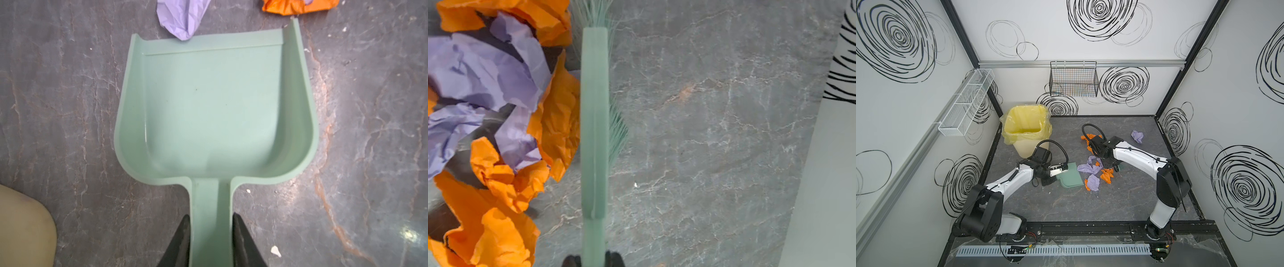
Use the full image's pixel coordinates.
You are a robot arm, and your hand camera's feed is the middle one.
Depth to the spot at 736,87, please.
Answer: About 29.0 centimeters
Estimate how far from the lens the spot at 787,9 is.
Answer: About 31.4 centimeters
Distance of the paper scraps at pixel 472,74 from the lens?
Answer: About 13.0 centimeters
Let me know the depth of the spot at 626,119.
Answer: About 21.4 centimeters
What's the length of the vector from the spot at 626,119 to the paper scraps at pixel 472,74?
Answer: About 12.1 centimeters
